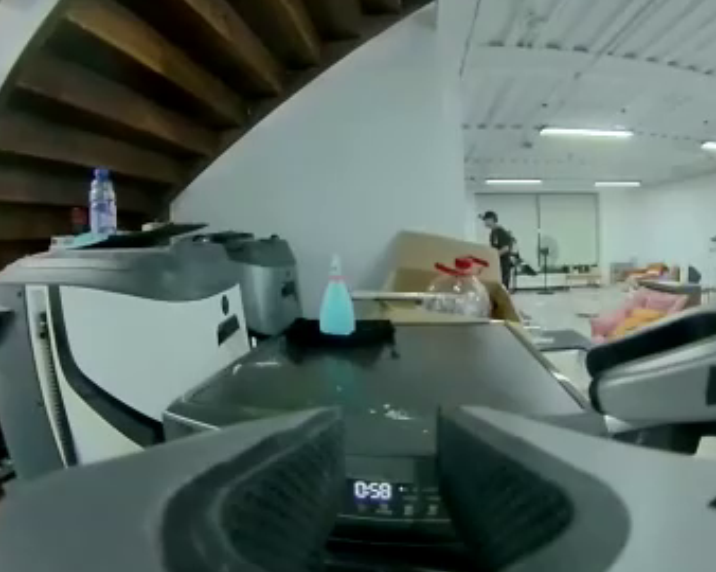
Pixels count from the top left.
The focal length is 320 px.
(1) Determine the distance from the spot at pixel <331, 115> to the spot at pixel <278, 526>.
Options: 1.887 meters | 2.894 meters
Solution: 1.887 meters
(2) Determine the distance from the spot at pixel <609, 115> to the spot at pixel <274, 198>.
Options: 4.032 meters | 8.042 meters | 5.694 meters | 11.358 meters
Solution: 4.032 meters
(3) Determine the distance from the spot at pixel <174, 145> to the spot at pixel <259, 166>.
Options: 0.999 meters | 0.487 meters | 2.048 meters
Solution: 0.487 meters
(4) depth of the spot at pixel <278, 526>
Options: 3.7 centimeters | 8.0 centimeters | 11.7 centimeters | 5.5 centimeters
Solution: 8.0 centimeters
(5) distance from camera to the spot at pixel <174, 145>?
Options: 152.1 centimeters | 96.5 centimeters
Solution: 152.1 centimeters
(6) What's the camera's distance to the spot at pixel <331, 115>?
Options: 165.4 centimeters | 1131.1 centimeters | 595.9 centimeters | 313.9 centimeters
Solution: 165.4 centimeters
